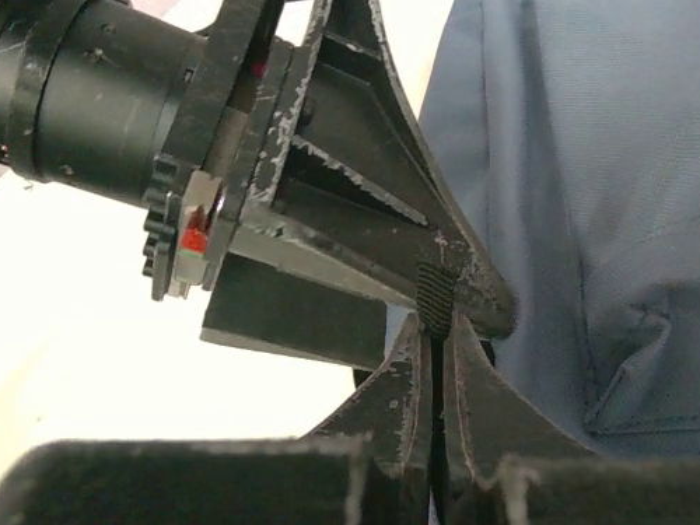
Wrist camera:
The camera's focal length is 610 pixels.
Question: Which object has the greater depth, the spot at (564, 286) or the spot at (310, 395)?
Answer: the spot at (310, 395)

Question: What's the z-distance of the spot at (21, 62) from the camera?
Answer: ~6.3 inches

Question: What's the straight distance from the spot at (280, 303) over to the spot at (440, 200)?
Answer: ~2.5 inches

Question: How far off is the spot at (280, 303) from whoever took this picture?
Answer: ~7.9 inches

Question: Give the depth of the spot at (361, 242) relative to the camera.
Answer: ~6.1 inches

